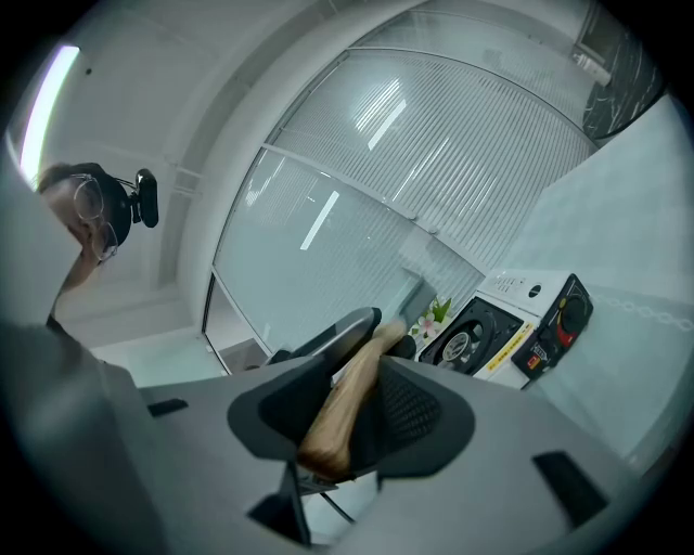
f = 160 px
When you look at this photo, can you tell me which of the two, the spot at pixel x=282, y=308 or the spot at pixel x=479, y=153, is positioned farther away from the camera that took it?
spot at pixel x=282, y=308
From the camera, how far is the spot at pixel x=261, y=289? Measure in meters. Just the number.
0.965
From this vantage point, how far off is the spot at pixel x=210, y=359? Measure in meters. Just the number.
1.331
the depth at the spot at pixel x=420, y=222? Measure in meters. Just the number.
0.592
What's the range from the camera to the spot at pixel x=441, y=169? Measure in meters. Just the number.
0.554
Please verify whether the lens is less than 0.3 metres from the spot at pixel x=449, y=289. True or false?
False.
